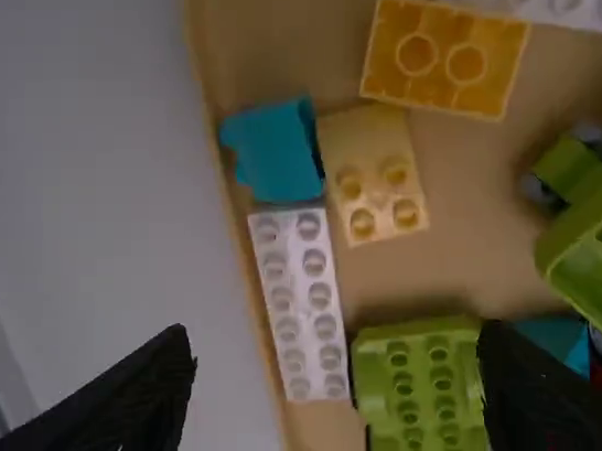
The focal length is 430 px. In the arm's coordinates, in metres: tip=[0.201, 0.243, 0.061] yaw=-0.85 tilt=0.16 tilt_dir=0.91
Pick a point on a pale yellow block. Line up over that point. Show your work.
Pale yellow block: pixel (372, 173)
Where the gripper would land: (341, 228)
Gap right in the picture ≈ 0.011 m
Gap up in the picture ≈ 0.021 m
Picture right, in the arm's axes = (cos(yaw), sin(yaw)) = (cos(-0.85), sin(-0.85)) = (0.660, -0.751)
Picture up, in the arm's axes = (-sin(yaw), cos(yaw)) = (0.751, 0.660)
Move = gap right × picture right + gap up × picture up = 0.011 × (0.660, -0.751) + 0.021 × (0.751, 0.660) = (0.023, 0.006) m
Goal = tip + move = (0.201, 0.243) + (0.023, 0.006) = (0.224, 0.249) m
Length of the move = √(0.023² + 0.006²) = 0.024 m
Lined up before the move (within 0.02 m)? 0.024 ≥ 0.02, so no
